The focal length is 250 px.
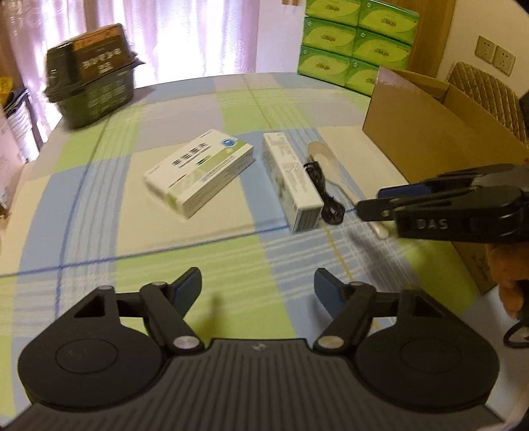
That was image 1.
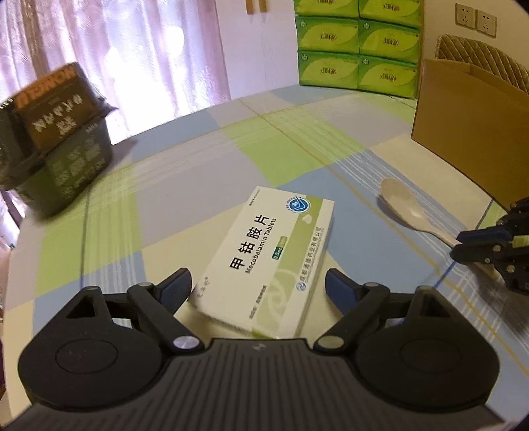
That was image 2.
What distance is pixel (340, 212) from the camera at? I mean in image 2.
approximately 21.9 centimetres
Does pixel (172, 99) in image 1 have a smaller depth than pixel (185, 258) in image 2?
nope
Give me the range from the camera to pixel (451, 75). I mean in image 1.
approximately 58.4 centimetres
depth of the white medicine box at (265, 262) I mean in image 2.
approximately 16.0 centimetres
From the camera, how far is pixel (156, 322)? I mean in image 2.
approximately 6.9 centimetres
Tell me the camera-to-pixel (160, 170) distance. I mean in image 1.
approximately 25.5 centimetres
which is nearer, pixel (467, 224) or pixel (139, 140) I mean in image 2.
pixel (467, 224)
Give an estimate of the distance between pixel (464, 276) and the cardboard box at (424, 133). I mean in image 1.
approximately 18.8 centimetres
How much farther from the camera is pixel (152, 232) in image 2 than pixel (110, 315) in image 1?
15.3 centimetres
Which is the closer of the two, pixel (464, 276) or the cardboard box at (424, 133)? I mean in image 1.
pixel (464, 276)
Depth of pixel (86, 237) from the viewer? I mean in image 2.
approximately 22.2 centimetres
